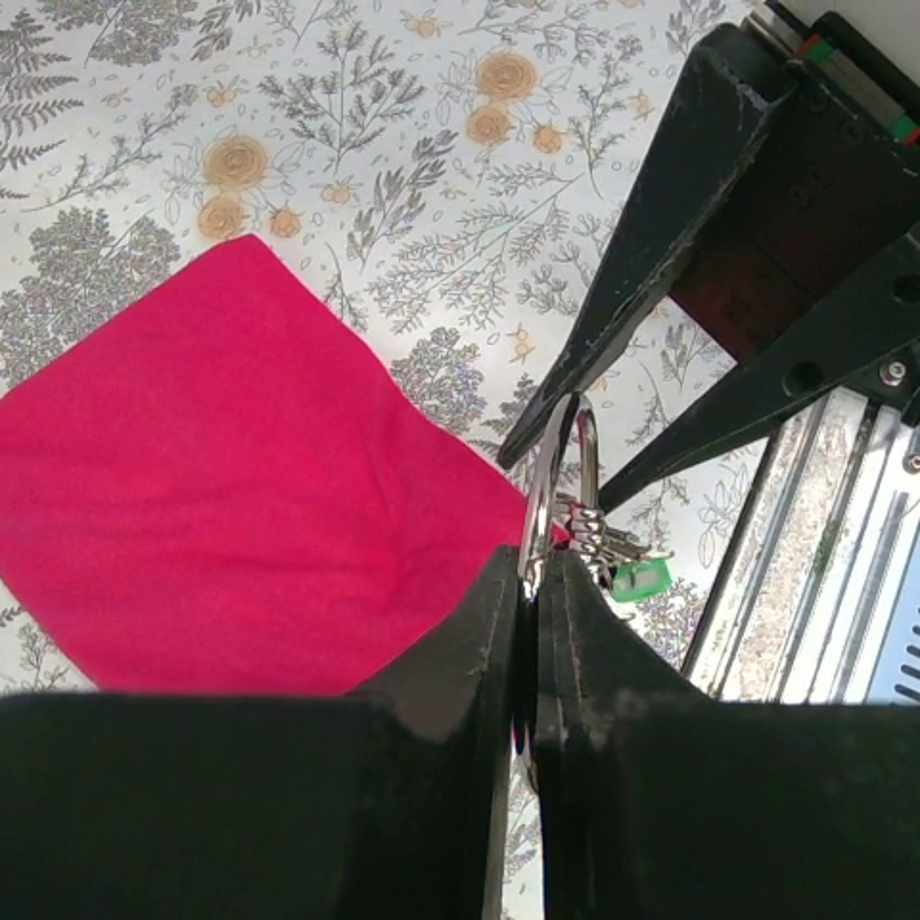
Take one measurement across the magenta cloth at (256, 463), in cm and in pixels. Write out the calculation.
Physical span ≈ 21.7 cm
Edges: (49, 634), (378, 364)
Apparent span = √((378 − 49)² + (634 − 364)²) = 426 px
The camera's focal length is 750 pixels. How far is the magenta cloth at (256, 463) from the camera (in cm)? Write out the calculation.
Distance = focal length × physical span / apparent span = 750 × 21.7 / 426 = 38.2 cm
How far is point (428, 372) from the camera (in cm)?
43.0
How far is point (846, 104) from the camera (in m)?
0.147
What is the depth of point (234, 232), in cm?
44.8
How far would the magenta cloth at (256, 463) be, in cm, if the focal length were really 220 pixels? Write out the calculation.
Distance = focal length × physical span / apparent span = 220 × 21.7 / 426 = 11.2 cm
